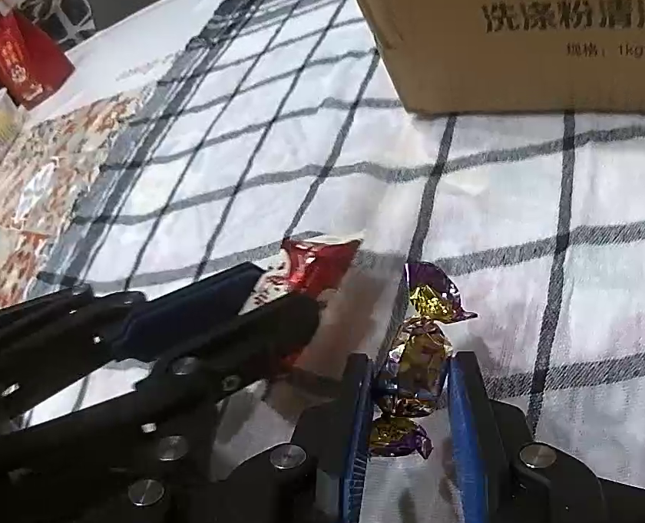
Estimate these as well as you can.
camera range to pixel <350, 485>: 7.8 cm
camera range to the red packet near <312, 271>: 15.2 cm
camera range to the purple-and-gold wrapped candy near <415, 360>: 12.0 cm
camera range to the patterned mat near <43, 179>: 47.9 cm
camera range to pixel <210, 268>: 24.2 cm
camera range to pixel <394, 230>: 19.8 cm
